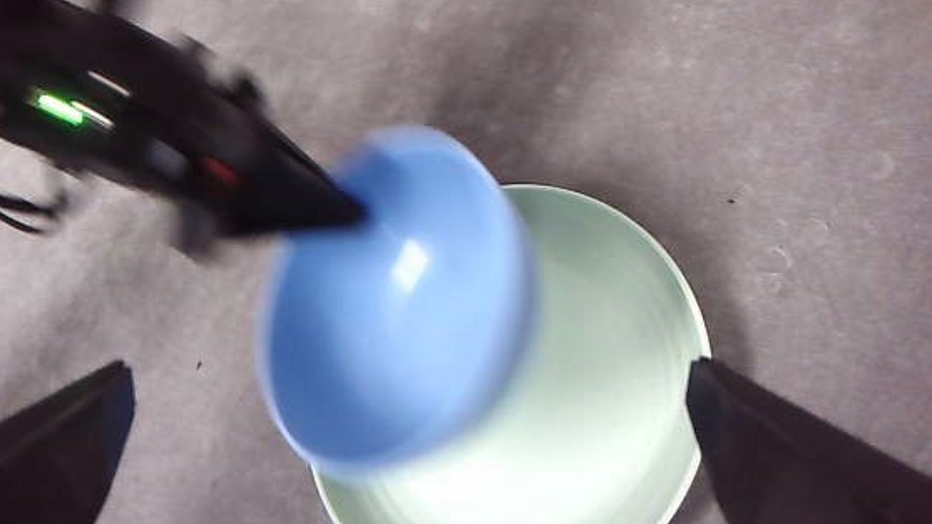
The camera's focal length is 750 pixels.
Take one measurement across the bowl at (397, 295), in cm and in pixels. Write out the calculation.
Physical size ~ 13.2 cm
Opposite edges: (298, 453), (491, 177)
Size in pixels = sqrt((491 - 298)**2 + (453 - 177)**2) = 337 px
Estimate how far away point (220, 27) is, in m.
0.62
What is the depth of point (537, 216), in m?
0.41
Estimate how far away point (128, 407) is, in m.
0.12
